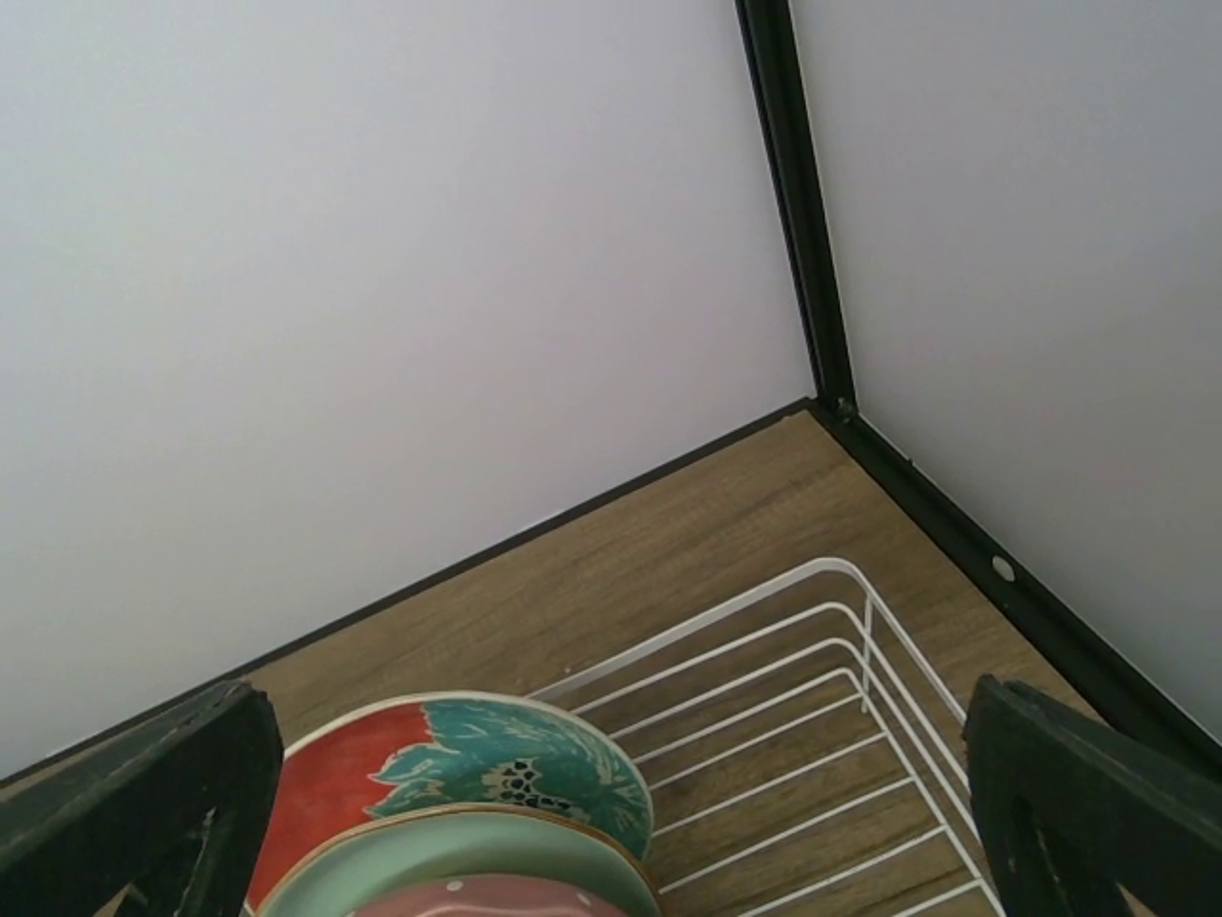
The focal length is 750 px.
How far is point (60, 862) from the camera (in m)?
0.060
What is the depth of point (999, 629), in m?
0.492
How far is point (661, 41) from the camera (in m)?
0.558
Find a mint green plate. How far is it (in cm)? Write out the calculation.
Position in the image: (388, 854)
Edges: (304, 860), (632, 860)
Size in pixels = 632 - 304 = 328 px
True size ≈ 14.3 cm
Distance = focal length * true size / size in pixels = 750 * 14.3 / 328 = 32.7 cm
